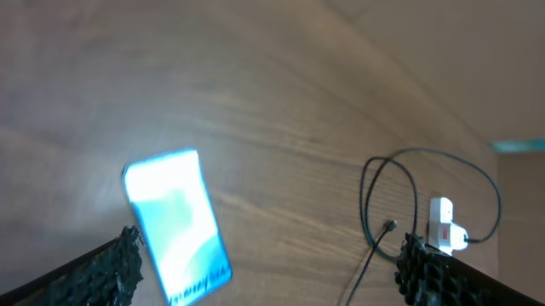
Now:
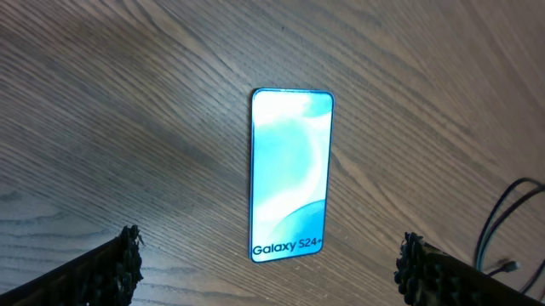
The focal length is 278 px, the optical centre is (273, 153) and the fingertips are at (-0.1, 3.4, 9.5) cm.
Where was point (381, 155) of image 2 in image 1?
[254, 180]
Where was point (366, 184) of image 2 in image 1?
[251, 208]
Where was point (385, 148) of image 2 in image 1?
[255, 175]
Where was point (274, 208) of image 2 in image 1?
[176, 258]
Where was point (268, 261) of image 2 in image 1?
[188, 305]
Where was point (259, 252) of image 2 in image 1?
[176, 301]
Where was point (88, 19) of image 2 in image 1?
out of view
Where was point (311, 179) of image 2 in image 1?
[197, 222]
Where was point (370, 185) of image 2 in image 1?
[254, 208]
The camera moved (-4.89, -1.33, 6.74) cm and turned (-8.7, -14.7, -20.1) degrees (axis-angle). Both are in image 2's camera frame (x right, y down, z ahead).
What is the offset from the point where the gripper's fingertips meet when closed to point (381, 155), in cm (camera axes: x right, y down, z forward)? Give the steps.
Match in image 1: (254, 180)
Lens distortion: small
Corrected for the turn = (254, 180) rotated by (8.7, 14.7, 20.1) degrees = (324, 143)
Shift in x = 324 - 381 = -57 px
Pixels from centre = 324 - 273 = 51 px
Depth = (focal length * move right - pixels from centre * move ahead) / shift = (278 * (-4.89) - 51 * 6.74) / (-57) = (-1359.42 - 343.74) / (-57) = -1703.16 / (-57) = 29.9 cm
Right of the camera = (x - centre x) * depth / focal length = (381 - 273) * 29.9 / 278 = 11.6 cm
Down from the camera = (y - centre y) * depth / focal length = (155 - 153) * 29.9 / 278 = 0.2 cm
From the fingertips = (right, down, depth) - fingertips = (11.6, 0.2, 29.9) - (-0.1, 3.4, 9.5) = (11.7, -3.2, 20.4) cm
Between the fingers? no
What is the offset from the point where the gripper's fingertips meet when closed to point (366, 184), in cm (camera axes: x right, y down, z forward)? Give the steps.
Match in image 1: (251, 208)
Lens distortion: small
Corrected for the turn = (251, 208) rotated by (8.7, 14.7, 20.1) degrees = (311, 168)
Shift in x = 311 - 366 = -55 px
Pixels from centre = 311 - 273 = 38 px
Depth = (focal length * move right - pixels from centre * move ahead) / shift = (278 * (-4.89) - 38 * 6.74) / (-55) = (-1359.42 - 256.12) / (-55) = -1615.54 / (-55) = 29.4 cm
Right of the camera = (x - centre x) * depth / focal length = (366 - 273) * 29.4 / 278 = 9.8 cm
Down from the camera = (y - centre y) * depth / focal length = (184 - 153) * 29.4 / 278 = 3.3 cm
From the fingertips = (right, down, depth) - fingertips = (9.8, 3.3, 29.4) - (-0.1, 3.4, 9.5) = (9.9, -0.1, 19.9) cm
Between the fingers? no
